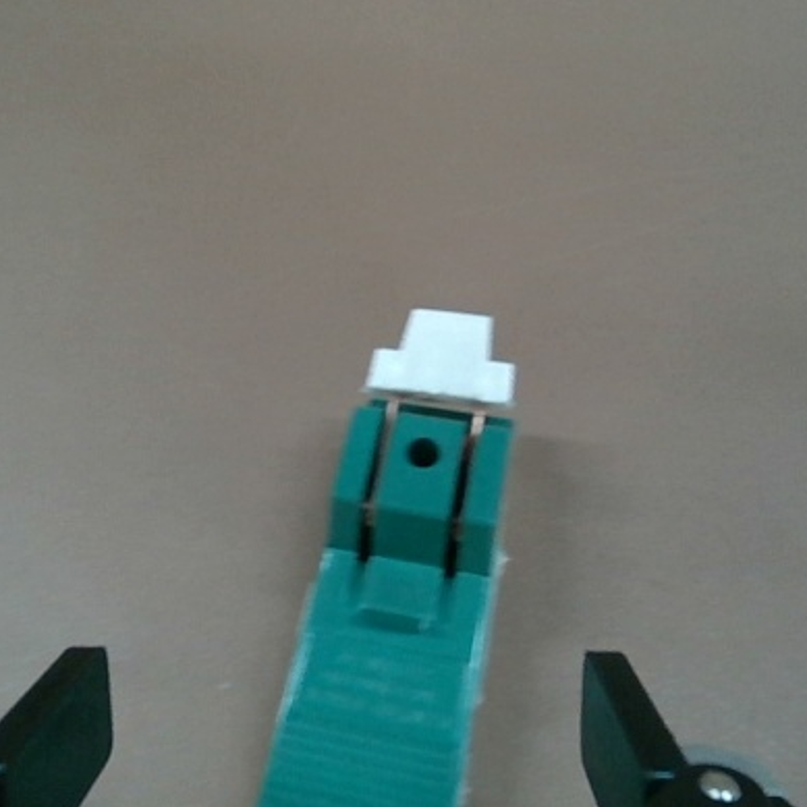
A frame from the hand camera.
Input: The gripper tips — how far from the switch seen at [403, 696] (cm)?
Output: Approximately 2.4 cm.
